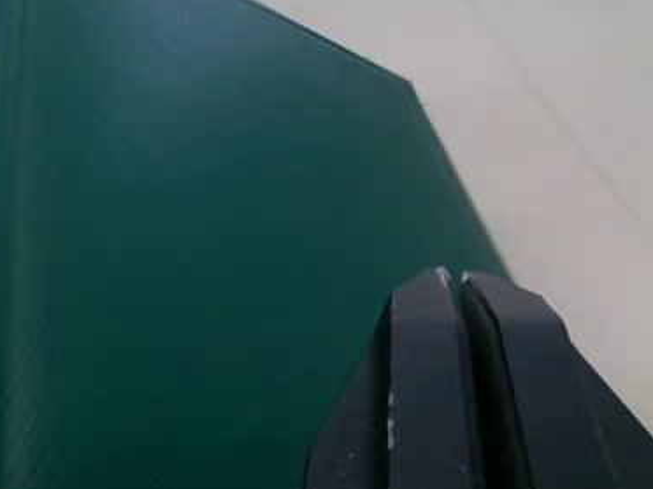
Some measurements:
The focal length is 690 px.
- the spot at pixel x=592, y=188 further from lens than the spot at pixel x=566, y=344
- yes
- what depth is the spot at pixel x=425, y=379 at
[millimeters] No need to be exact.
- 68 mm
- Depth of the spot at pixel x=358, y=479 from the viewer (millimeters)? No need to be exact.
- 63 mm
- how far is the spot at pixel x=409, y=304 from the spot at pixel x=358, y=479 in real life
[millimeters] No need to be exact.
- 21 mm
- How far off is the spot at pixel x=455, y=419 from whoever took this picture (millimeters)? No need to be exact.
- 64 mm
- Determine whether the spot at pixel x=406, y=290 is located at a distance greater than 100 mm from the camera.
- no
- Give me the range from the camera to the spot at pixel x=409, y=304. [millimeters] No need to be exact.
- 77 mm
